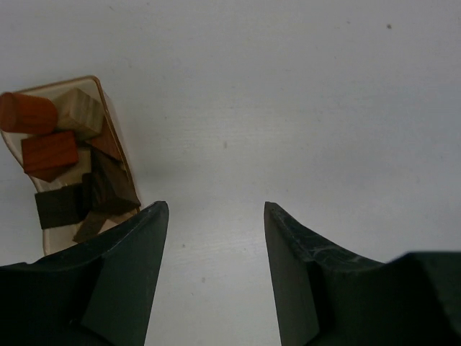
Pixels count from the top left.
### need to line the fingers up with the reddish-brown cylinder near column 24, row 113, which way, left or right? Reply in plain English.
I'd say left.

### distance camera the reddish-brown cylinder near column 24, row 113
No need to be exact. Reply in plain English.
8 in from the camera.

